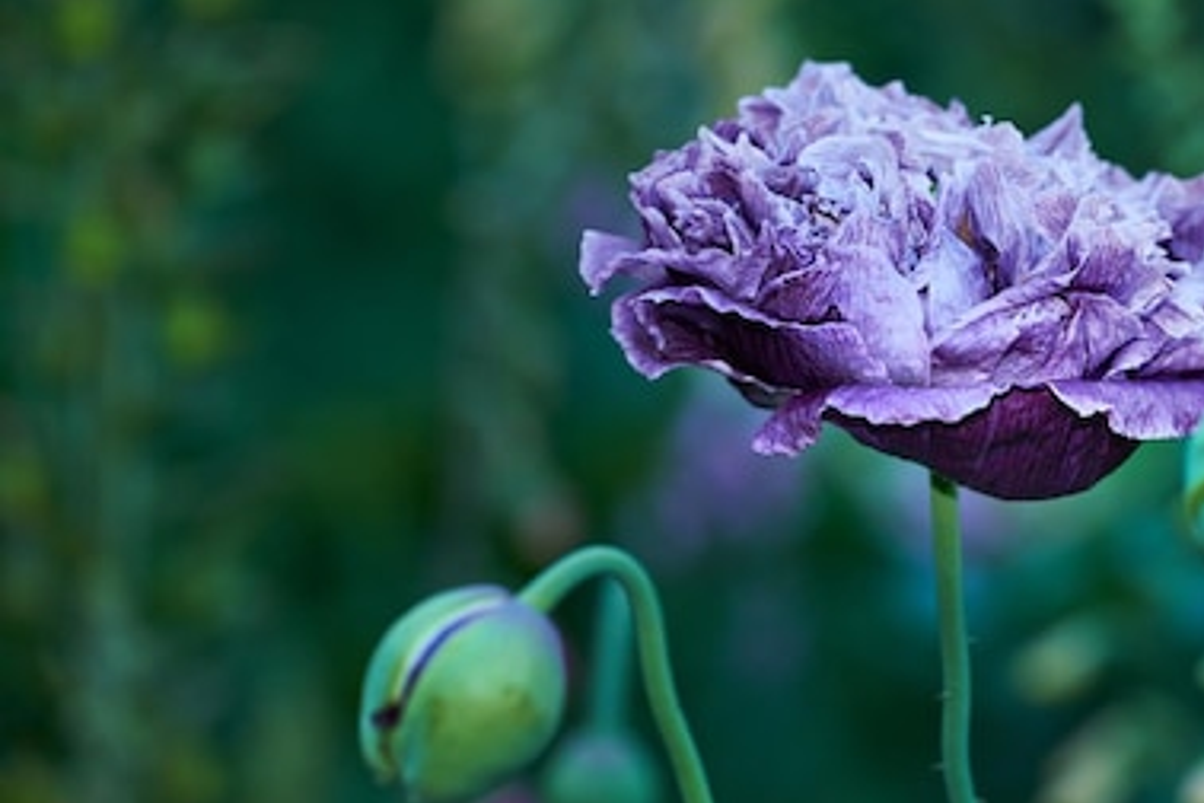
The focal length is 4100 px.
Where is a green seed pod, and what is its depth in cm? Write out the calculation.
Pixel: (460, 696)
Edge pixels: (387, 782), (533, 610)
Span in the image = √((533 - 387)² + (782 - 610)²) = 226 px
Actual span ≈ 2.8 cm
Depth = focal length × actual span / span in the image = 4100 × 2.8 / 226 = 50.8 cm
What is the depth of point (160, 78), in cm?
82.8
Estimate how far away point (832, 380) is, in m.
0.488
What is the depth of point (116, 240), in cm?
81.7
